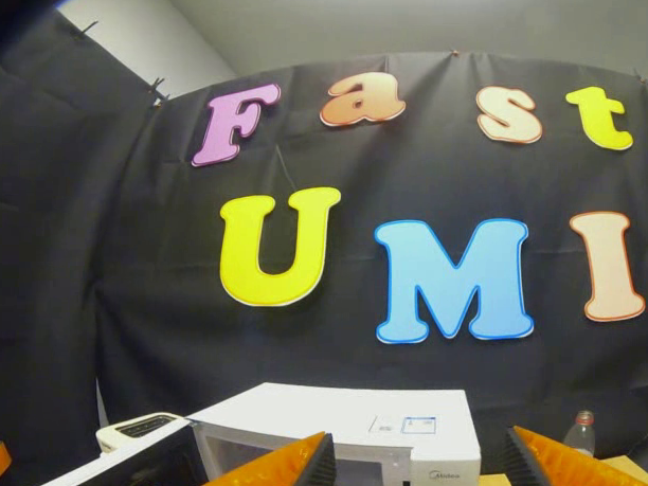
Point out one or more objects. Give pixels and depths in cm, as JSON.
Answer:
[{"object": "bottle", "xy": [580, 432], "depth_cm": 34.5}]

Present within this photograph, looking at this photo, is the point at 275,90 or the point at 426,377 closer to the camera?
the point at 426,377

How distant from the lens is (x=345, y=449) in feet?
1.081

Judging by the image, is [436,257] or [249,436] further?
[436,257]

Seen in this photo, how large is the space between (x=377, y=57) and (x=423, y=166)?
514 millimetres

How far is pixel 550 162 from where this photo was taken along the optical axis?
69.8 centimetres

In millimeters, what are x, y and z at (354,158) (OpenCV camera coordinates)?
(67, -243, 835)

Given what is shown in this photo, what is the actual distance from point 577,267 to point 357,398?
580mm

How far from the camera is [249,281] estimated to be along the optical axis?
80.3 centimetres

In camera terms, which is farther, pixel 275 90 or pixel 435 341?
pixel 275 90

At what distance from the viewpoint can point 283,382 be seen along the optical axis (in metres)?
0.720

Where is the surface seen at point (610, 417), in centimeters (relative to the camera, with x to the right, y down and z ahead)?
(62.3, 43.3, 45.7)

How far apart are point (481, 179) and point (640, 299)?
0.515 meters

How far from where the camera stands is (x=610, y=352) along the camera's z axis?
0.515 m

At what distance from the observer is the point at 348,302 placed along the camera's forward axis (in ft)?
2.394

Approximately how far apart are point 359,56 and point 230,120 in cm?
46.3

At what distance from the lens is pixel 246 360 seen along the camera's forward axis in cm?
76.1

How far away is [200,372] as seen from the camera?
2.580ft
